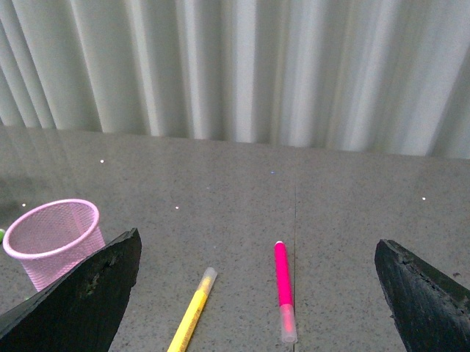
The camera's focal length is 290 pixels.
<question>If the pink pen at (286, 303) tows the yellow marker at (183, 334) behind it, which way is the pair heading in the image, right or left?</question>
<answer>Right</answer>
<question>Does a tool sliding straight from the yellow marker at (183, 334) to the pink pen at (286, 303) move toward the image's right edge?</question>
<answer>Yes</answer>
